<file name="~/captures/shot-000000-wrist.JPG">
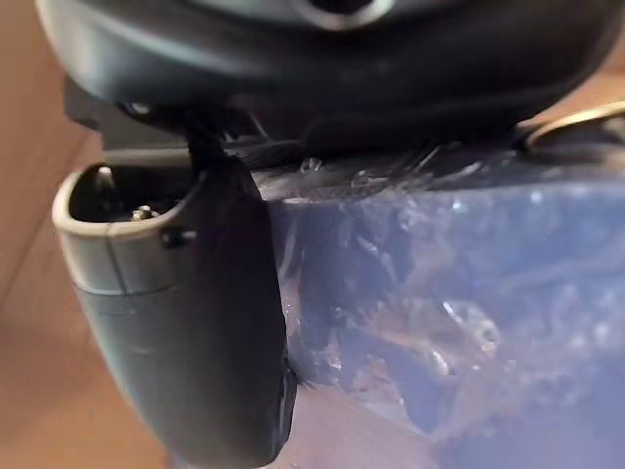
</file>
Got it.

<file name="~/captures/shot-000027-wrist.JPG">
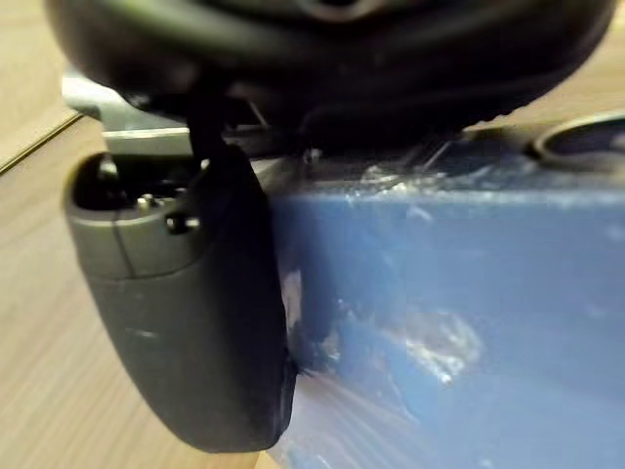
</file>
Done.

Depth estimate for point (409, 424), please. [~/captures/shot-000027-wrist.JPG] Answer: 9.7 centimeters
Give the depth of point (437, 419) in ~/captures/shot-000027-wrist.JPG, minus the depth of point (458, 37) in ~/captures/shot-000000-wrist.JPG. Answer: 4.8 centimeters
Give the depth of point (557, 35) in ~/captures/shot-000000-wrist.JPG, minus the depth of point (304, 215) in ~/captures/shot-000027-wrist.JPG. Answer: -2.1 centimeters
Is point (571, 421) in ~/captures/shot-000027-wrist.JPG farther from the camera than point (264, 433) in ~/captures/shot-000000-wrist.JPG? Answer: No
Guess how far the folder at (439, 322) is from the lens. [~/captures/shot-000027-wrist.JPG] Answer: 6.5 centimeters
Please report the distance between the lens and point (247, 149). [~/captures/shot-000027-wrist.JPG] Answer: 7.3 centimeters
